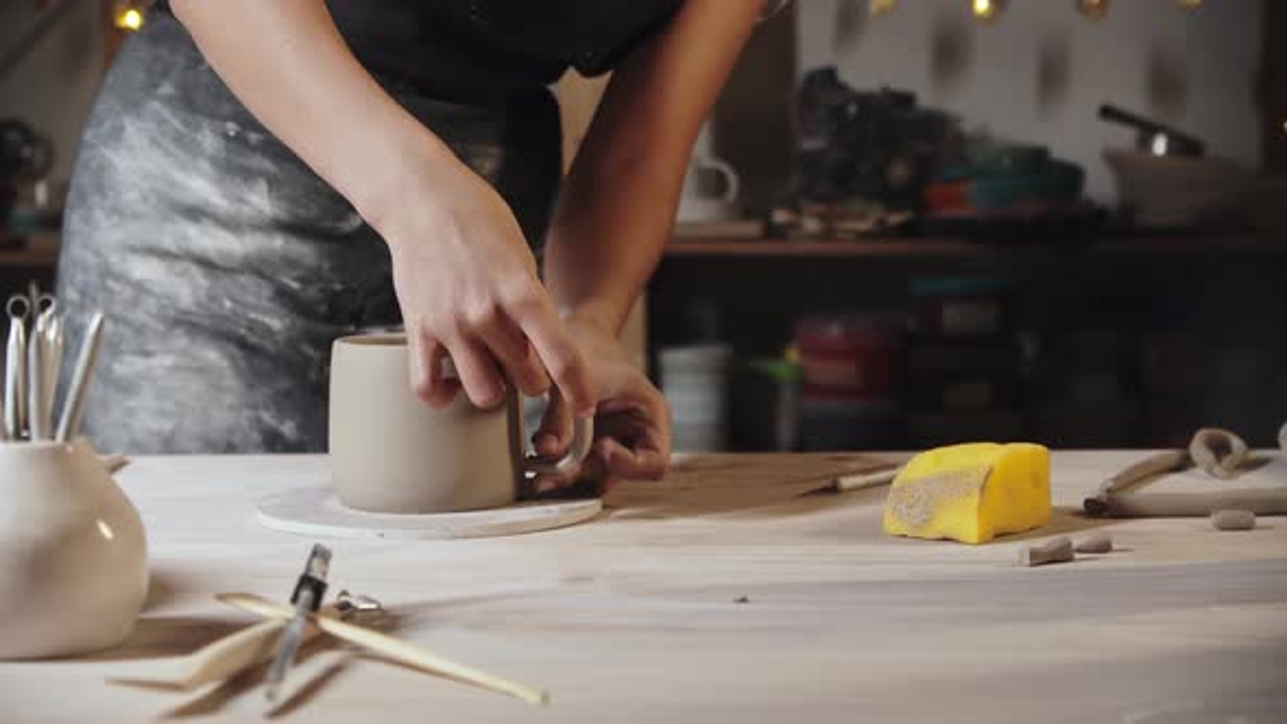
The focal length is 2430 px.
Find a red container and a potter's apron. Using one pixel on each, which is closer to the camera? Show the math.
Red container: pixel (851, 356), depth ≈ 277.3 cm
Potter's apron: pixel (238, 254), depth ≈ 161.0 cm
Comparison: 161.0 < 277.3
Closer: potter's apron
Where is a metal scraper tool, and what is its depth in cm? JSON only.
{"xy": [302, 613], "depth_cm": 96.4}
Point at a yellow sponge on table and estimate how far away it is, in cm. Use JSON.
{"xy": [971, 493], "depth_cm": 114.2}
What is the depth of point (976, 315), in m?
2.781
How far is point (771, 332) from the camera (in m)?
3.091
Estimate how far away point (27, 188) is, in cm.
284.3
